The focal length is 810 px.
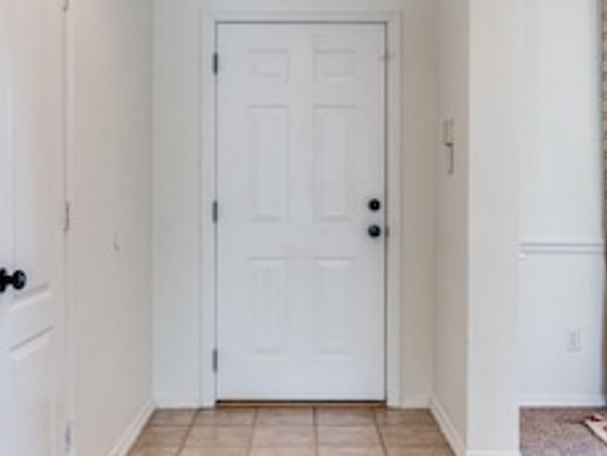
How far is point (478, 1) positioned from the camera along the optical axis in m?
3.19

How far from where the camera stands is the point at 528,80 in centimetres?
413

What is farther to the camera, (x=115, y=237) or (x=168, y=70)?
(x=168, y=70)

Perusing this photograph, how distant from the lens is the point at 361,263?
165 inches

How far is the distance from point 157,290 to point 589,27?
102 inches

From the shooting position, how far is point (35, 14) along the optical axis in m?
2.31

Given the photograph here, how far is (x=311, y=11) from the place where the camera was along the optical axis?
13.4ft

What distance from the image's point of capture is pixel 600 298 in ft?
13.8

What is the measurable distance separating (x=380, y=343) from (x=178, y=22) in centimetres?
194

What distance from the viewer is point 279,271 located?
4212 millimetres

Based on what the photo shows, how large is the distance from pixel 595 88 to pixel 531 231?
81cm

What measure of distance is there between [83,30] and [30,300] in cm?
104

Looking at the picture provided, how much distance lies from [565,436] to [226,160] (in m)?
2.10

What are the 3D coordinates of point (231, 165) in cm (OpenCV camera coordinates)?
(-37, -33, 417)

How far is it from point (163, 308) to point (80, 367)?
141 cm

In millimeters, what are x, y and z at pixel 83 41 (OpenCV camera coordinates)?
(-771, -661, 2821)

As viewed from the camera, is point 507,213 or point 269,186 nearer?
point 507,213

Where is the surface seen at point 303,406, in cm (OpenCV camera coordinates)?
(0, 91, 420)

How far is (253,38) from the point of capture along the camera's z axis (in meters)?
4.11

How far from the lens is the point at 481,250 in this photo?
3236 mm

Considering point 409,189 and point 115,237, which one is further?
point 409,189
